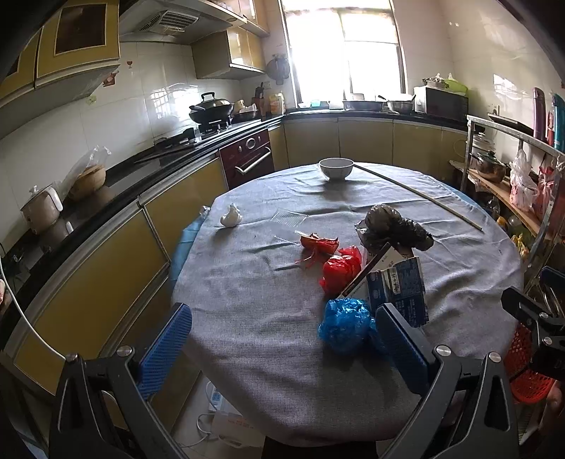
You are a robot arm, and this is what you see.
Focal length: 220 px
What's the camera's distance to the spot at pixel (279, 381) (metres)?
Roughly 0.225 m.
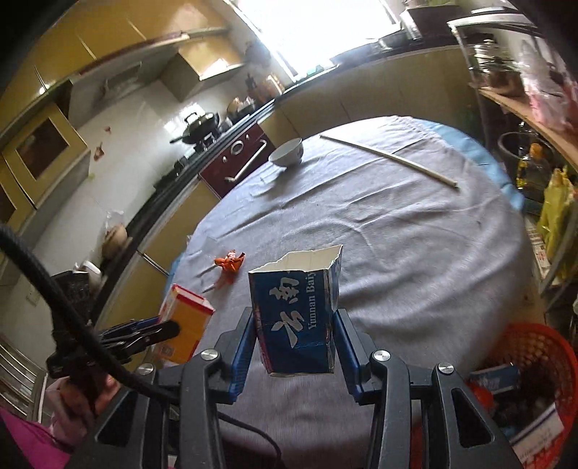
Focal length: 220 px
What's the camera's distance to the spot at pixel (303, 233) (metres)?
Roughly 0.395 m.
